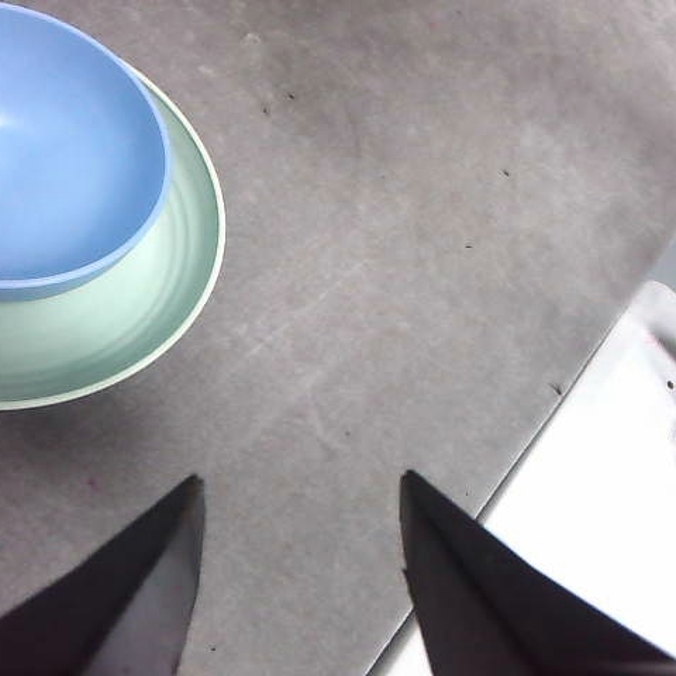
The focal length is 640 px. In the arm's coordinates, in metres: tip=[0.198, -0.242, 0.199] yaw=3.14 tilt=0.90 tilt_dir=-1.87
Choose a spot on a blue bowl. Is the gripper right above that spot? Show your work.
Blue bowl: at (7, 147)
Going straight down, the gripper lands at: (163, 594)
Error right in the picture ≈ -0.093 m
Error up in the picture ≈ 0.182 m
Picture right, in the arm's axes = (cos(yaw), sin(yaw)) = (cos(3.14), sin(3.14)) = (-1.000, 0.002)
Picture up, in the arm's axes = (-sin(yaw), cos(yaw)) = (-0.002, -1.000)
Move = error right · picture right + error up · picture up = -0.093 · (-1.000, 0.002) + 0.182 · (-0.002, -1.000) = (0.093, -0.182) m
New position = tip + move = (0.198, -0.242) + (0.093, -0.182) = (0.291, -0.424) m
Length of the move = √(0.093² + (-0.182)²) = 0.204 m
Lined up (within 0.02 m)? 0.204 ≥ 0.02, so no
